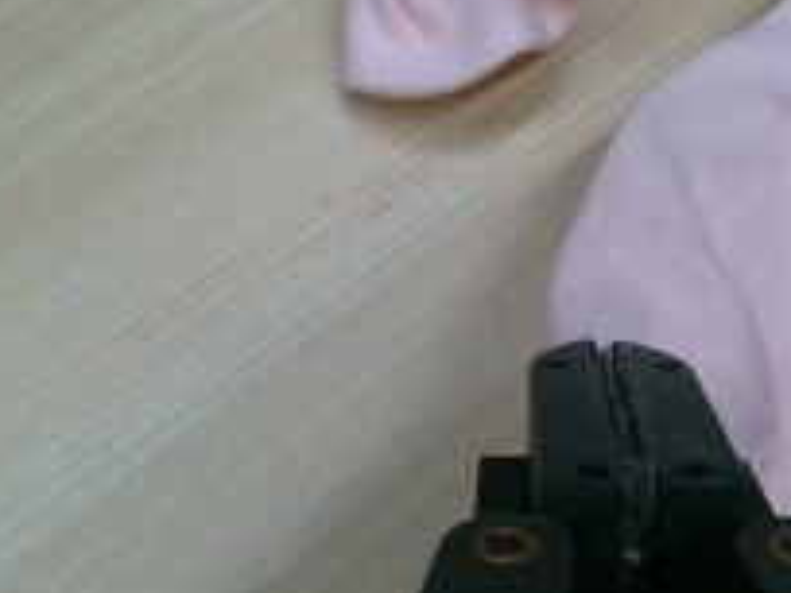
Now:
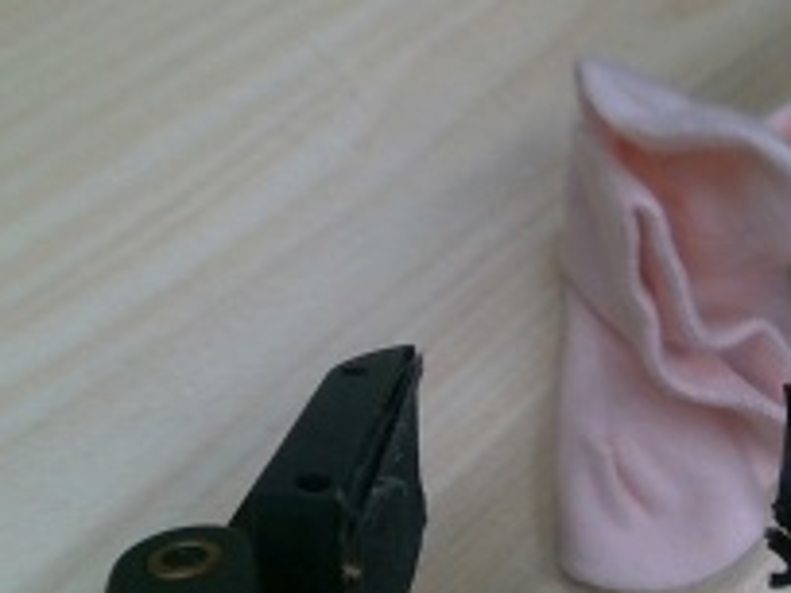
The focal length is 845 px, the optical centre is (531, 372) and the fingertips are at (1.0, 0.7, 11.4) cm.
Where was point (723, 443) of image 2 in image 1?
out of view
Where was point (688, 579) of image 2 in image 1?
[456, 81]
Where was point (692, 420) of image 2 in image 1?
out of view
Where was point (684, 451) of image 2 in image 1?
out of view
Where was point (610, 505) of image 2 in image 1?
[387, 24]
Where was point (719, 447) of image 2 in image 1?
out of view
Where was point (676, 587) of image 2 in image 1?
[444, 89]
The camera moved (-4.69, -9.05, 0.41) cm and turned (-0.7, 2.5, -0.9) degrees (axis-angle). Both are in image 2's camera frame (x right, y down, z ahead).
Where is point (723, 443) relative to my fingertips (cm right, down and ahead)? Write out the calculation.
Match in image 1: out of view, so can't triangulate
Estimated depth: about 15.6 cm
Right of the camera = (x - centre x) * depth / focal length = (723 - 531) * 15.6 / 845 = 3.5 cm
Down from the camera = (y - centre y) * depth / focal length = (443 - 372) * 15.6 / 845 = 1.3 cm
Offset = (right, down, depth) - fingertips = (3.5, 1.3, 15.6) - (1.0, 0.7, 11.4) = (2.5, 0.6, 4.2) cm
Is that point where the fingertips would close? no
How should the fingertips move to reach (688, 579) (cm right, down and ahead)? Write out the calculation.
Match in image 1: (456, 81)
Lens distortion: small
Corrected for the turn = (456, 81) rotated by (0.7, -2.5, 0.9) degrees = (423, 67)
Parallax in y = 67 - 579 = -512 px
Pixels from centre = 67 - 372 = -305 px
Depth = (focal length * move down - pixels from centre * move ahead) / parallax = (845 * (-9.05) - (-305) * 0.41) / (-512) = (-7647.25 - (-125.05)) / (-512) = -7522.2 / (-512) = 14.7 cm
Right of the camera = (x - centre x) * depth / focal length = (688 - 531) * 14.7 / 845 = 2.7 cm
Down from the camera = (y - centre y) * depth / focal length = (579 - 372) * 14.7 / 845 = 3.6 cm
Offset = (right, down, depth) - fingertips = (2.7, 3.6, 14.7) - (1.0, 0.7, 11.4) = (1.7, 2.9, 3.3) cm
Is that point where the fingertips would close? no
